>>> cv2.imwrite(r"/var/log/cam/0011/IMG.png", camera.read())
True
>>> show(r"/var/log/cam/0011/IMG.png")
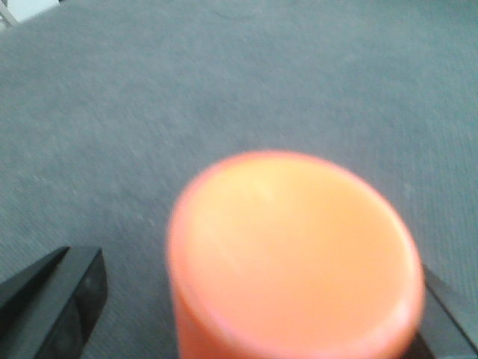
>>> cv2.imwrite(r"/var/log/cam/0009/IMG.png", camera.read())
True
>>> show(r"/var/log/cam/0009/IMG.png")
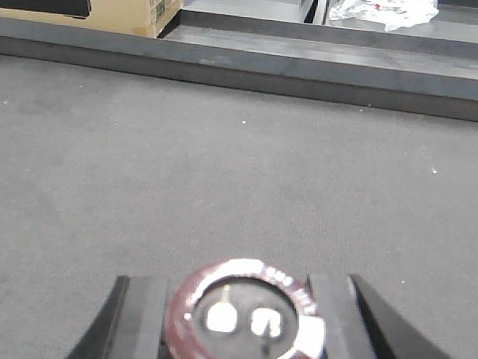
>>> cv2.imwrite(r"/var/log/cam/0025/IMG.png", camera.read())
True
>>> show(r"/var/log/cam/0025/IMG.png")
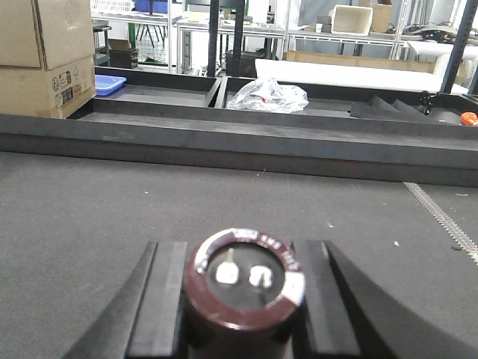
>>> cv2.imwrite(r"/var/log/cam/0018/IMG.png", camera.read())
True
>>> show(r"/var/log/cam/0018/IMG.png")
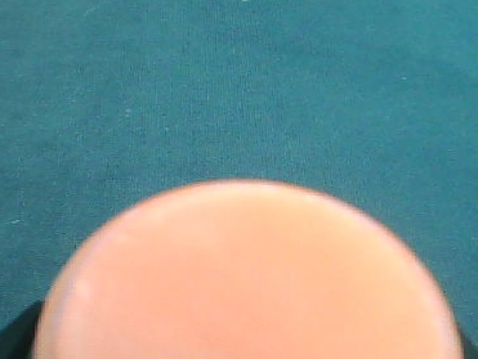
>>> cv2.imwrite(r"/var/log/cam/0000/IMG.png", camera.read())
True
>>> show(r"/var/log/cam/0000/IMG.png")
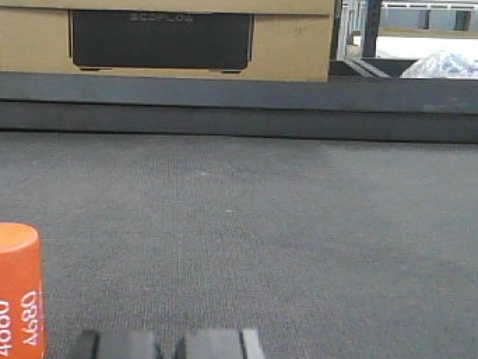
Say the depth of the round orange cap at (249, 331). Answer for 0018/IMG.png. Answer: Maybe 7.8 centimetres.
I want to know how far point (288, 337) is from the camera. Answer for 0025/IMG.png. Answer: Its depth is about 9.0 centimetres.
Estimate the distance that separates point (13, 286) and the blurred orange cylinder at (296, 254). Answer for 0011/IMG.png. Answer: It comes to 5.8 centimetres.
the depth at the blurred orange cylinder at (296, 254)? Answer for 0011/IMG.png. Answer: 6.9 centimetres.
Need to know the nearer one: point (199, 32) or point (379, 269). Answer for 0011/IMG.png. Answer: point (379, 269)
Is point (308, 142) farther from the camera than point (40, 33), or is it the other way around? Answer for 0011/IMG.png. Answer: That would be point (40, 33).
